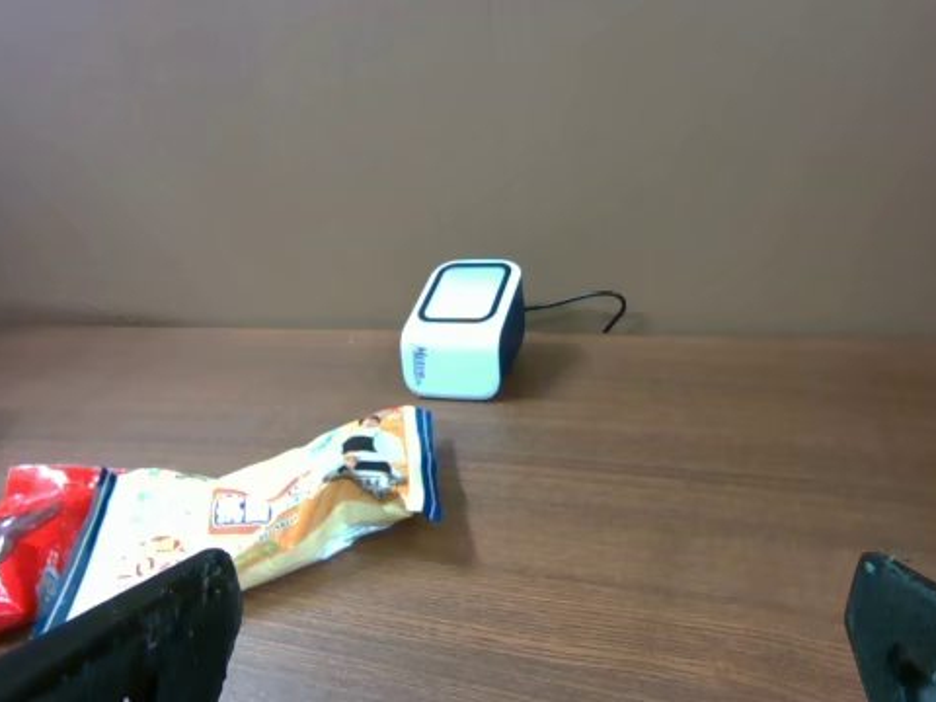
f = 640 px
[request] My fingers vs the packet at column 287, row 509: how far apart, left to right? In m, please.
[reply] Left by 0.146 metres
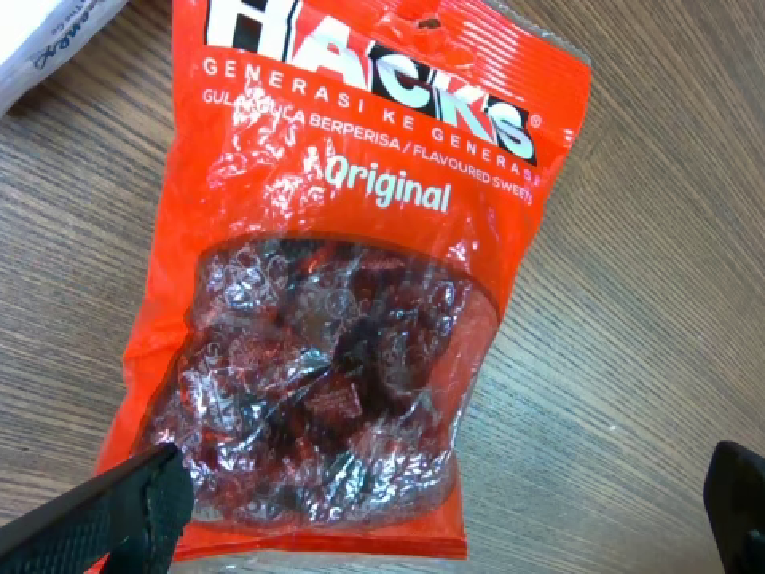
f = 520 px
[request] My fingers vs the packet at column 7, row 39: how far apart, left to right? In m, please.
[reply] Left by 0.073 metres
